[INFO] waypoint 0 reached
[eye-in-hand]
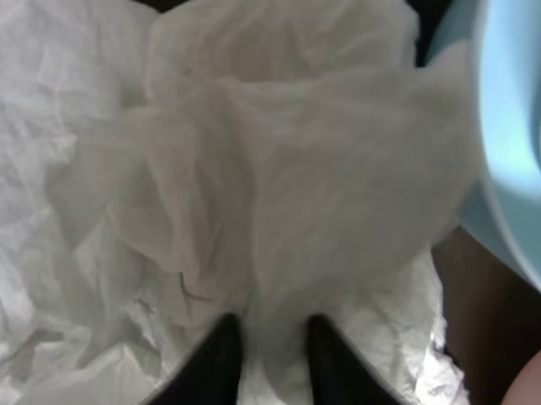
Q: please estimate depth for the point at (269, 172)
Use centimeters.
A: 9.3cm.
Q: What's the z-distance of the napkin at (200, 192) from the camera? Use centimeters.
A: 9.6cm.
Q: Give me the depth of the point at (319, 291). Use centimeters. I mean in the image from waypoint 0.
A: 9.8cm.
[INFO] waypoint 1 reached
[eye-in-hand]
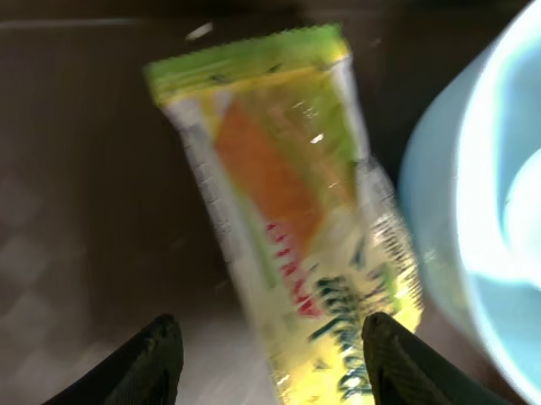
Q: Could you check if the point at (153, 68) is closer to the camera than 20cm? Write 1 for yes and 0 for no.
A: 1
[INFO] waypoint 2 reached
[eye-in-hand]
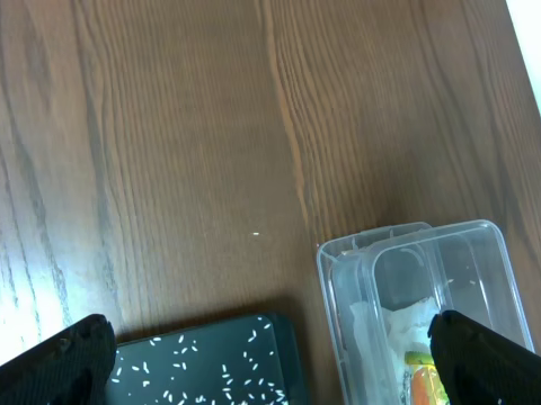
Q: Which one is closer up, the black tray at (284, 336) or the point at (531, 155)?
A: The black tray at (284, 336).
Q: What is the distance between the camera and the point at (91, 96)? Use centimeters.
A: 36.3cm.
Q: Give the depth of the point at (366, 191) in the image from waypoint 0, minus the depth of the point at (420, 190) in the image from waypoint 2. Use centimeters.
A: -33.6cm.
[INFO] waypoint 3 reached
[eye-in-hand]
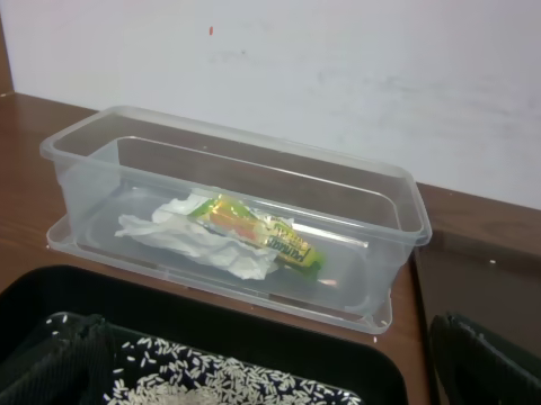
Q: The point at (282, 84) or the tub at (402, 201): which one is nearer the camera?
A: The tub at (402, 201).
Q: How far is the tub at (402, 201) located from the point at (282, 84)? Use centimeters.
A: 31.5cm.
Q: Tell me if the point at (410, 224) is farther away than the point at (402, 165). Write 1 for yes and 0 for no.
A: 0
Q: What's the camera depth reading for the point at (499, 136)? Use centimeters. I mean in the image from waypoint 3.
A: 56.5cm.
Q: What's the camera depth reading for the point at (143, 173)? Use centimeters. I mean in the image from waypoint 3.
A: 29.1cm.
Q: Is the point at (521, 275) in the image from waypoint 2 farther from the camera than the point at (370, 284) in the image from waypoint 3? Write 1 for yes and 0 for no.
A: 1
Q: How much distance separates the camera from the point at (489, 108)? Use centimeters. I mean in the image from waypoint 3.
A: 54.8cm.
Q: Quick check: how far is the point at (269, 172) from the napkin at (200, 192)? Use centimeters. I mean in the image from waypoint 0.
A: 1.9cm.
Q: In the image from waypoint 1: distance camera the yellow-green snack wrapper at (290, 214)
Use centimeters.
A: 10.0cm.
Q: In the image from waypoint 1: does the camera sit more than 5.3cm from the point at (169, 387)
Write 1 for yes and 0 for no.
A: 1
